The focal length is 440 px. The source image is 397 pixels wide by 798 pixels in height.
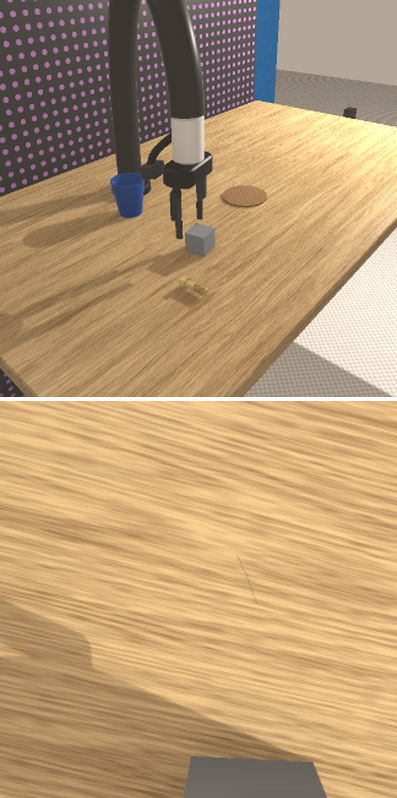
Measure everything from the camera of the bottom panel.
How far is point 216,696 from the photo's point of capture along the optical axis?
0.132 meters

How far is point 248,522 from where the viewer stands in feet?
0.414

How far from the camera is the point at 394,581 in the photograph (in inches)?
4.91

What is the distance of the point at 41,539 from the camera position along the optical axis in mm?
131
